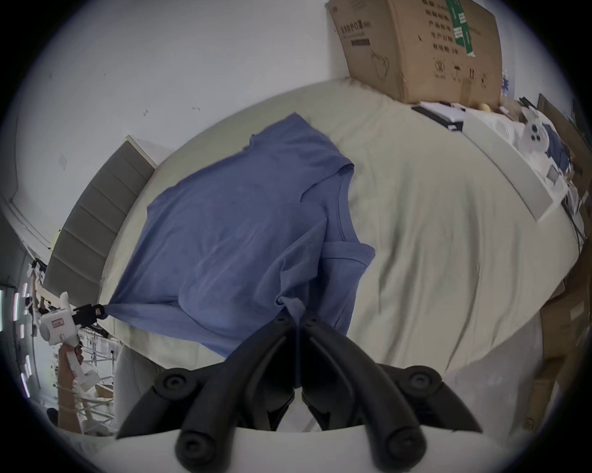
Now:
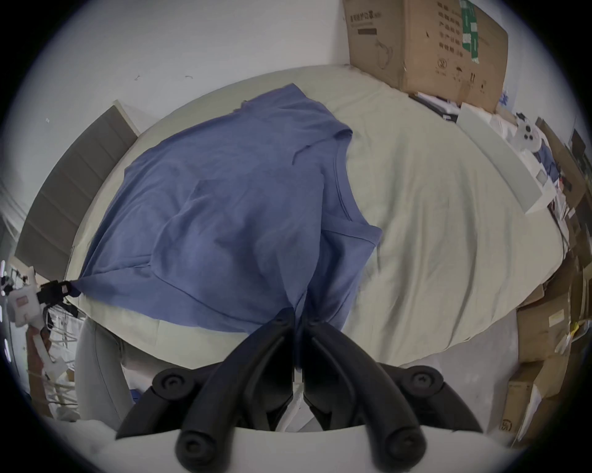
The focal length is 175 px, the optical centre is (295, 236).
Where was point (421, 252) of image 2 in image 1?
[420, 292]
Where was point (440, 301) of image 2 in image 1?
[436, 335]
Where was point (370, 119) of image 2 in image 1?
[374, 148]
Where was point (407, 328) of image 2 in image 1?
[403, 360]
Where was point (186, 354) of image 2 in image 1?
hidden
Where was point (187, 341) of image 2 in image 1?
hidden
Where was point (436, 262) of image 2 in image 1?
[434, 300]
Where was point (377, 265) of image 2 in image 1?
[378, 308]
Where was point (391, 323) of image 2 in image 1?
[389, 356]
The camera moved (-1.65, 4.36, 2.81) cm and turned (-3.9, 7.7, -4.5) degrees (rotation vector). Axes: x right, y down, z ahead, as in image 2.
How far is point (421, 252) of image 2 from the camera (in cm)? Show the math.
Same point in image 1: (420, 292)
Lens distortion: too large to triangulate
Estimated depth ≈ 14.5 cm
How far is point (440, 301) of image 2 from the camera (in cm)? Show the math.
Same point in image 1: (436, 335)
Lens distortion: too large to triangulate
Estimated depth ≈ 12.1 cm
